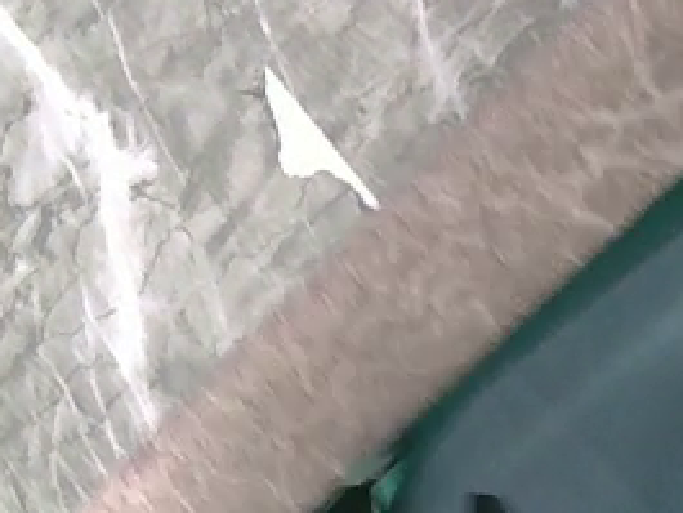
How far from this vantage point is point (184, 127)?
0.20 m

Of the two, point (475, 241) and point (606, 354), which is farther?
point (606, 354)

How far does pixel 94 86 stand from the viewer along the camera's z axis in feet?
0.67

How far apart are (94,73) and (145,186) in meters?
0.02

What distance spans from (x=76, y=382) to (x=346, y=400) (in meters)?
0.12

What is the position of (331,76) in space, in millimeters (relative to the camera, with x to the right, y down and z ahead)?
(-1, -32, 186)

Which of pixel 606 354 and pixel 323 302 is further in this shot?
pixel 606 354

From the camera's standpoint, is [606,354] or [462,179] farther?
[606,354]

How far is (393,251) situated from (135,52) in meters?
0.12

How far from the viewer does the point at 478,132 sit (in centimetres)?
8.8

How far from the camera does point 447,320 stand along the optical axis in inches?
3.53

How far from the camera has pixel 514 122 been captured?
0.09m

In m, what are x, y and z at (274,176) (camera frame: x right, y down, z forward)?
(-0.012, -0.014, 0.189)

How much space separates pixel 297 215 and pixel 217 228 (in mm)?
16

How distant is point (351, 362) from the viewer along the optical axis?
0.304ft

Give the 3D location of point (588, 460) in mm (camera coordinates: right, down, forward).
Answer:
(39, 32, 155)

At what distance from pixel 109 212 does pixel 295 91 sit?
0.144 ft

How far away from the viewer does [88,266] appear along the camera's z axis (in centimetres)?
20.3

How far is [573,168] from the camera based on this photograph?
0.09 metres

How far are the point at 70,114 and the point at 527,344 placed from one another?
10.2 centimetres

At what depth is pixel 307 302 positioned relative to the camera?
9.4 cm
